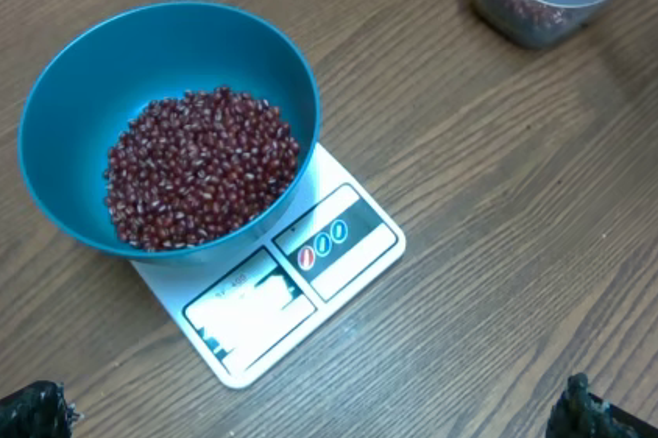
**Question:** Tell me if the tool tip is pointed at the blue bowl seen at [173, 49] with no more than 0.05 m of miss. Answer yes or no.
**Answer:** No

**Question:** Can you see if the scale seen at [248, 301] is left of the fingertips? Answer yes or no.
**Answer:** Yes

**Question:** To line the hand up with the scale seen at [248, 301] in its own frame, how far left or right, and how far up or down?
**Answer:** Left: 0.042 m / down: 0.110 m

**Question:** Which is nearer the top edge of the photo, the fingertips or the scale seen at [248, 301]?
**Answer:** The scale seen at [248, 301]

